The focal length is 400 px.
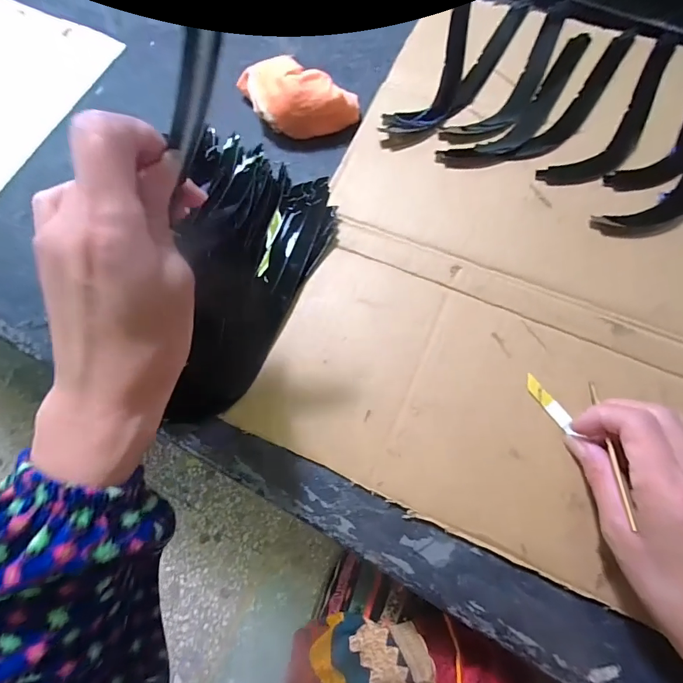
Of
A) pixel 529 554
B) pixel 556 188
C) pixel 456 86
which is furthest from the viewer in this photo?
pixel 456 86

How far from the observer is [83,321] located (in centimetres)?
15.9

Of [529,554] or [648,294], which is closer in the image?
[529,554]

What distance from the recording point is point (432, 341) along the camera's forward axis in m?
0.31

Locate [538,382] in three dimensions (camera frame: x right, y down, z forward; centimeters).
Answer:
(14.2, 3.0, 29.1)

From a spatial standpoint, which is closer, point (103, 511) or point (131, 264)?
point (131, 264)

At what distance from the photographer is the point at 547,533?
26.9 centimetres

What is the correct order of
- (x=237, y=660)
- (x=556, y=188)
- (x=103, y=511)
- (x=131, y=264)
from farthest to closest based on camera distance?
(x=237, y=660), (x=556, y=188), (x=103, y=511), (x=131, y=264)

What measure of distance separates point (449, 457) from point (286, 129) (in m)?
0.31

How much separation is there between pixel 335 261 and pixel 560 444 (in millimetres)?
216

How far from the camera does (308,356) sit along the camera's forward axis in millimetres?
313

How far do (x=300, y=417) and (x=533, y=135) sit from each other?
316 millimetres

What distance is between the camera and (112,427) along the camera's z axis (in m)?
0.17

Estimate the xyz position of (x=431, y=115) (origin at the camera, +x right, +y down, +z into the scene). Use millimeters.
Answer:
(81, -205, 365)

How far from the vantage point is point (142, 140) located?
0.17 metres

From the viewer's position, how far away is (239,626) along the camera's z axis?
0.98 m

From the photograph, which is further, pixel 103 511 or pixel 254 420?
pixel 254 420

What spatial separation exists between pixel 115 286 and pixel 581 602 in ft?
1.07

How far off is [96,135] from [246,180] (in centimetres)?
21.8

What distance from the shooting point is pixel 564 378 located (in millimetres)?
291

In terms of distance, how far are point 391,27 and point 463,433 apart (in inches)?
16.36

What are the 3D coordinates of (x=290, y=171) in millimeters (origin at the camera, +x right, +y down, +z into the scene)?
(-47, -155, 368)

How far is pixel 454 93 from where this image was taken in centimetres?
37.5
